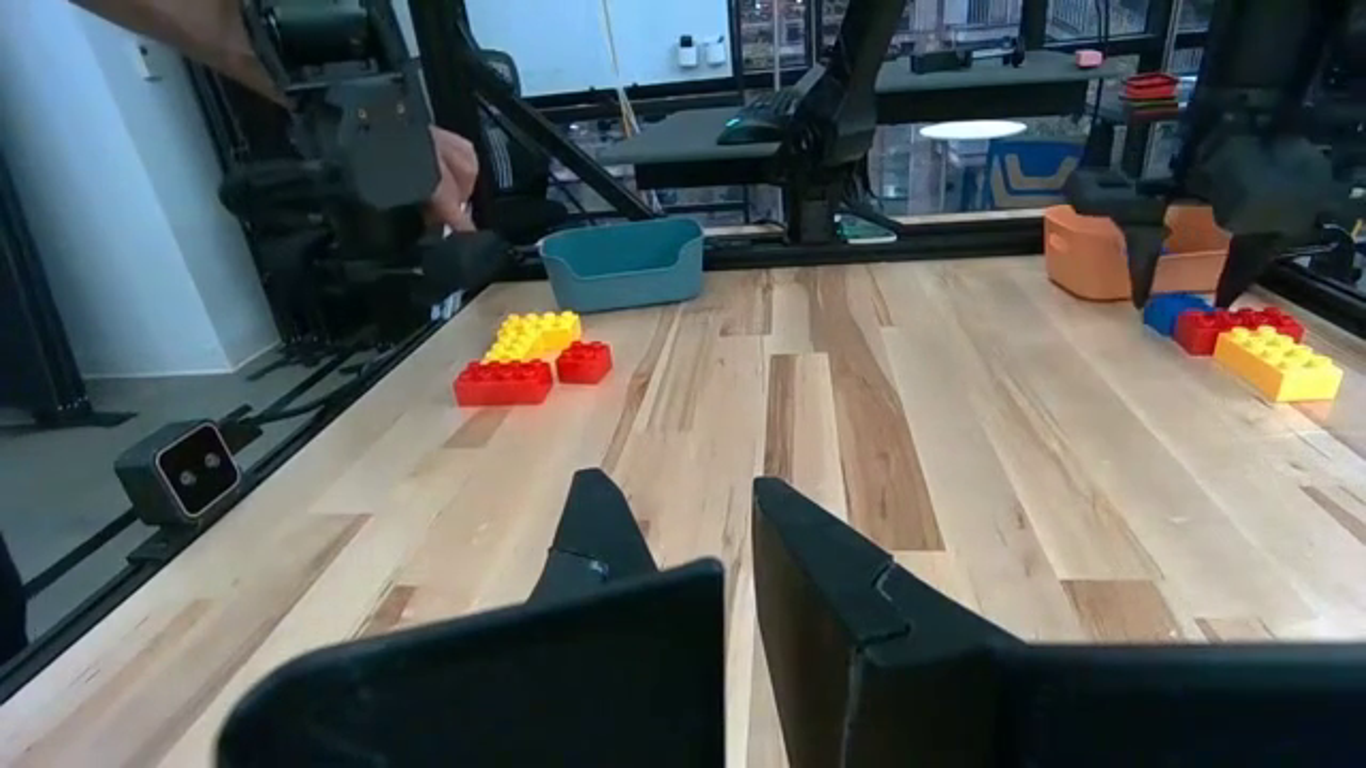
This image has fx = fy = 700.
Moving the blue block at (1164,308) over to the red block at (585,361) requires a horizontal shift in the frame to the left.
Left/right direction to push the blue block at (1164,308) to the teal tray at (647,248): left.
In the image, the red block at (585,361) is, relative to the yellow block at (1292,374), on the left.
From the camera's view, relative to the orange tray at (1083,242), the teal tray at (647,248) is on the left.
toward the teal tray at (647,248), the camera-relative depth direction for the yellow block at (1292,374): farther
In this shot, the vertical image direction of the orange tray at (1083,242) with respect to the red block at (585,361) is up.
